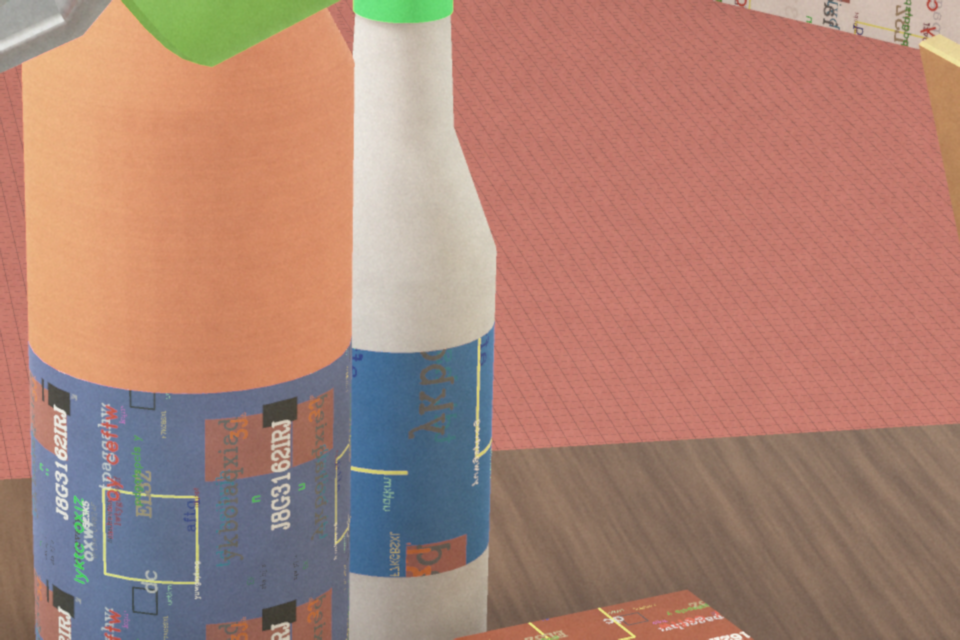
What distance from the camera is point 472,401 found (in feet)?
3.429

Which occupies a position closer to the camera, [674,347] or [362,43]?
[362,43]

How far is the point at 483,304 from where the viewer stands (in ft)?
3.407

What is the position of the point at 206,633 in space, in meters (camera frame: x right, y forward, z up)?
(-0.073, 0.910, -0.084)

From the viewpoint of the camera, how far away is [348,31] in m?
4.134

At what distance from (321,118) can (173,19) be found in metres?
0.442

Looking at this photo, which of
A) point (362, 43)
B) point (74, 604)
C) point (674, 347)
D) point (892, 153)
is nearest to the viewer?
point (74, 604)

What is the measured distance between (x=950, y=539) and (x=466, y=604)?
0.207m

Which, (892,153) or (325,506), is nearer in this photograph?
(325,506)

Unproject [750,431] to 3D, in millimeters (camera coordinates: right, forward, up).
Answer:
(237, 2965, -97)

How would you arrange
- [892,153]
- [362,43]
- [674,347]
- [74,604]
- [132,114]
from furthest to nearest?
[892,153]
[674,347]
[362,43]
[74,604]
[132,114]

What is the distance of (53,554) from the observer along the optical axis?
921 millimetres

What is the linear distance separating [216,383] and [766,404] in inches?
85.25

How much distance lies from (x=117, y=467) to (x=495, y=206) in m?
2.635

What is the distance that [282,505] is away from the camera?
0.906 m

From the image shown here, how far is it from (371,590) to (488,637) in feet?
0.131

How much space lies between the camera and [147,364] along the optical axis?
88.3cm

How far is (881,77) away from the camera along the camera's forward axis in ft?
13.130

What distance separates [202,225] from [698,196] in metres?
2.720

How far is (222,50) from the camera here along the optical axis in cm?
45.1

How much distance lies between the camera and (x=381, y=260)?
3.345 feet

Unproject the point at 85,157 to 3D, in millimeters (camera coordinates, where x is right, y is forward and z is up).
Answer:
(-101, 870, 42)
